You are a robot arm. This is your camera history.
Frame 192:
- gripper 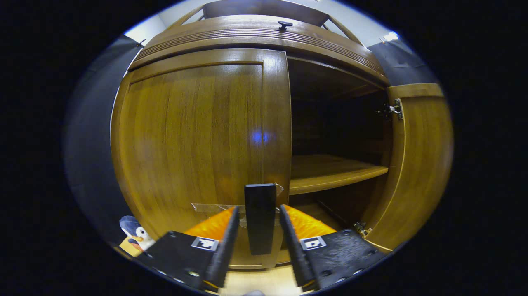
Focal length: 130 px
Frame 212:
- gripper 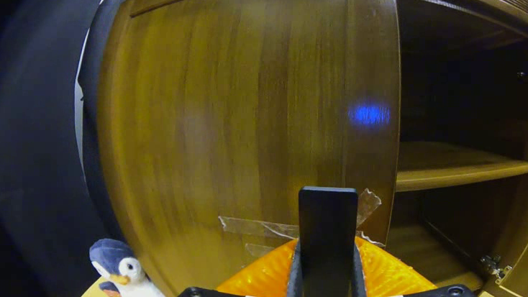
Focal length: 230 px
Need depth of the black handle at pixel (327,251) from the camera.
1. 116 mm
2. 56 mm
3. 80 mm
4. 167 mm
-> 1.
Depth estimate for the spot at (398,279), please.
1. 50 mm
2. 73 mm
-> 2.
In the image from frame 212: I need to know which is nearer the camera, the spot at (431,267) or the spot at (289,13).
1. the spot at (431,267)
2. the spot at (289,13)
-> 2.
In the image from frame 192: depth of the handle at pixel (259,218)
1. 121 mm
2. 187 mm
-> 1.
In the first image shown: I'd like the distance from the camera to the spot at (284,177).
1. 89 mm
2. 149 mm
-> 2.
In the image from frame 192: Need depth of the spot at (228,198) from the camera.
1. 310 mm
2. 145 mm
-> 2.
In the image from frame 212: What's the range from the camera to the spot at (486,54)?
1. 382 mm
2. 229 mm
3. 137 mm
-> 2.
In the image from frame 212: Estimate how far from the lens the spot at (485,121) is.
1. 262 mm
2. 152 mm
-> 1.
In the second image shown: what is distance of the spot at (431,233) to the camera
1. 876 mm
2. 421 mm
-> 2.
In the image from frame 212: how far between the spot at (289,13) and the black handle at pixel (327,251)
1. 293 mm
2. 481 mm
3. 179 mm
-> 3.
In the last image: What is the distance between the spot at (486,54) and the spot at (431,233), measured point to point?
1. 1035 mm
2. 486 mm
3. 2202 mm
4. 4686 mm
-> 2.
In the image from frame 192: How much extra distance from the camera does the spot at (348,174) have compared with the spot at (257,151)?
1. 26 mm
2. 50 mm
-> 2.
